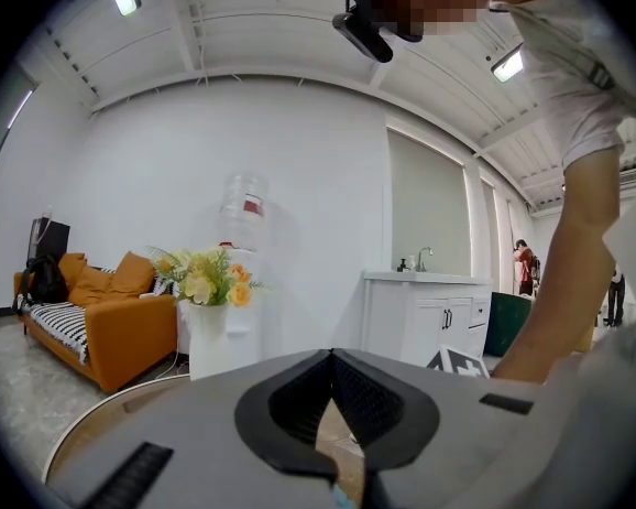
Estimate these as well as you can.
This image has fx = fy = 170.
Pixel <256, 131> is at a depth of 124 cm.
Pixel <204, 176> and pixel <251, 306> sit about 109 cm from each other.
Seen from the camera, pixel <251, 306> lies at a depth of 82 cm.
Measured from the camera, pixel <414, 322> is 76 cm away.
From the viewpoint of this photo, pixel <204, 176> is 113 cm away.
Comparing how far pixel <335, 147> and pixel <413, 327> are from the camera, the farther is pixel <335, 147>.
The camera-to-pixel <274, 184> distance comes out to 121 cm.
